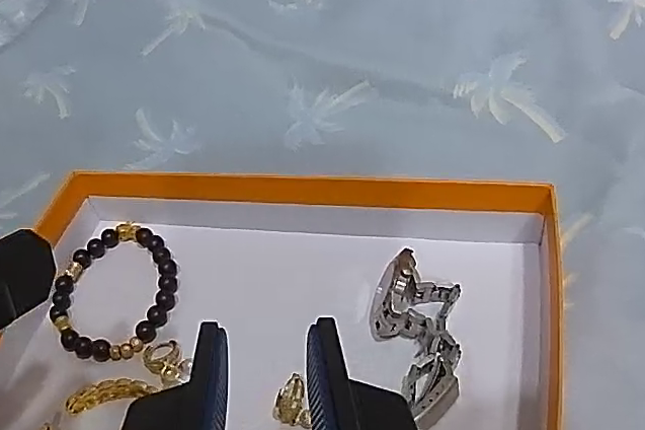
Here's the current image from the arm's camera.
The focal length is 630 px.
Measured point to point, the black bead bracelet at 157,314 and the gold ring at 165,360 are 21 millimeters apart.
